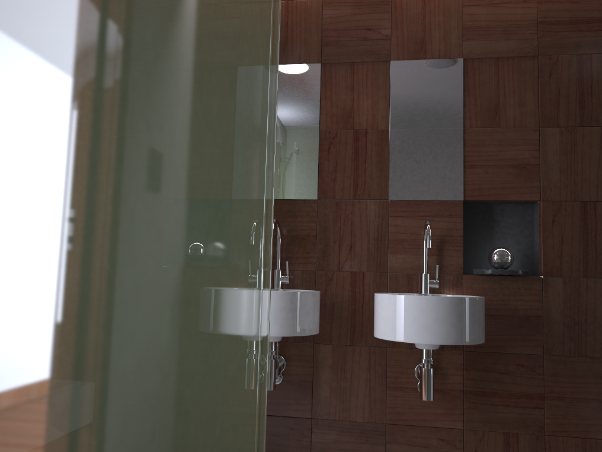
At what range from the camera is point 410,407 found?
2.21 m

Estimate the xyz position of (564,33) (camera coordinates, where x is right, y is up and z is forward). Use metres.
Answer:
(1.14, 0.83, 2.27)

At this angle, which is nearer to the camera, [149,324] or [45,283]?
[45,283]

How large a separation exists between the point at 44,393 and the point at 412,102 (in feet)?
7.36

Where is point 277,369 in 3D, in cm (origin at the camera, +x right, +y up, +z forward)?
(-11, -63, 230)

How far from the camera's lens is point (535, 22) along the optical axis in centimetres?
230

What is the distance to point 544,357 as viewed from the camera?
7.06ft

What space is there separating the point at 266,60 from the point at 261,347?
434 mm

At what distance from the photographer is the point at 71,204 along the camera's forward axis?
0.31m

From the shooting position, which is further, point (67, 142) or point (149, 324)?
point (149, 324)

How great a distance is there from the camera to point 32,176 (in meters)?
0.27

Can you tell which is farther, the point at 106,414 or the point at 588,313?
the point at 588,313

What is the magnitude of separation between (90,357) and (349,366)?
2.03 meters

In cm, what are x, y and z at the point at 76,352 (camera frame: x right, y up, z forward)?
(-13, -8, 31)

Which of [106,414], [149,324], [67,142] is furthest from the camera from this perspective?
[149,324]

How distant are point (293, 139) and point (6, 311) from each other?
220 centimetres

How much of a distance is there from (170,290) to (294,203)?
194cm

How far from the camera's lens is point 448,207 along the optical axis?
2272 mm

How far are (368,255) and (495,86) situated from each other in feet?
3.03

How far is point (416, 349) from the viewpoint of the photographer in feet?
7.32

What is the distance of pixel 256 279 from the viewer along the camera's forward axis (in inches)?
29.7

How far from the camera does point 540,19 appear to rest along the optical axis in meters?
2.30

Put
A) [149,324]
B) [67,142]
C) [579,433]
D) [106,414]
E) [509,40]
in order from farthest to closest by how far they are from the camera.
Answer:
1. [509,40]
2. [579,433]
3. [149,324]
4. [106,414]
5. [67,142]
